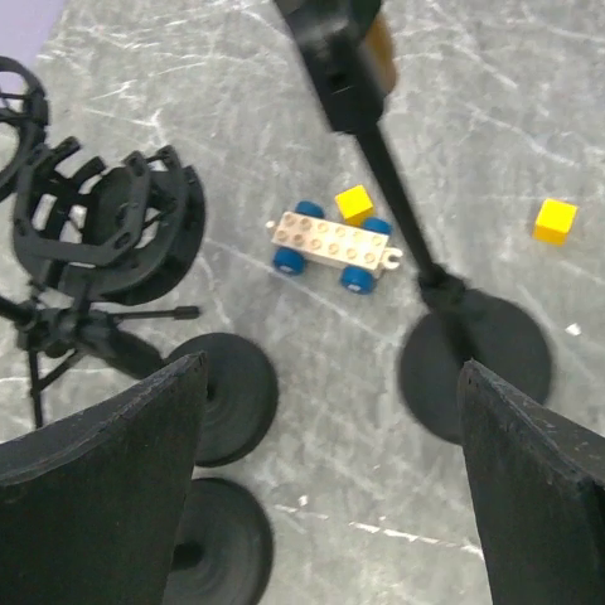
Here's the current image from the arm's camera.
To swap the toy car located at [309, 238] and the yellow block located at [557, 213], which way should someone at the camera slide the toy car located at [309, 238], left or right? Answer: right
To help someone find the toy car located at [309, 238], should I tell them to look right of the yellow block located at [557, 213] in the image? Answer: no
